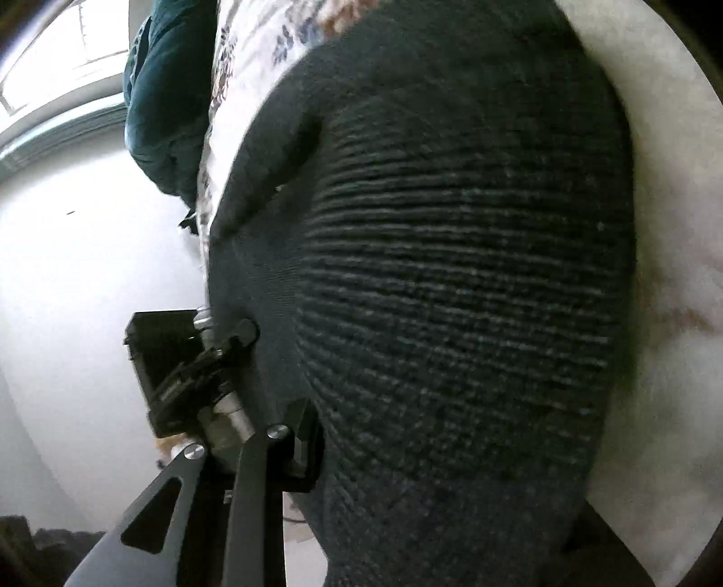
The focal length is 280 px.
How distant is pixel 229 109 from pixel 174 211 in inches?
82.46

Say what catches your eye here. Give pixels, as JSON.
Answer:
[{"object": "teal cloth", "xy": [167, 90]}]

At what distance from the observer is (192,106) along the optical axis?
405mm

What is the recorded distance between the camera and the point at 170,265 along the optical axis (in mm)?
1845

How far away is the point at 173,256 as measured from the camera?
6.079 feet

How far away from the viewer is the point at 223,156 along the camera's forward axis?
326mm

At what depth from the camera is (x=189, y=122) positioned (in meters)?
0.435

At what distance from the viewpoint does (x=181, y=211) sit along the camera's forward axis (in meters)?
1.827

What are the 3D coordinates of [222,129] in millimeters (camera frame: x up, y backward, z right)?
(256, -311, -203)

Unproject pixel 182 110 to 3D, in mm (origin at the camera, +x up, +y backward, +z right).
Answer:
(421, -397, -387)

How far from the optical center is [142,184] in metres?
1.560

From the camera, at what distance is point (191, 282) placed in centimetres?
196.9
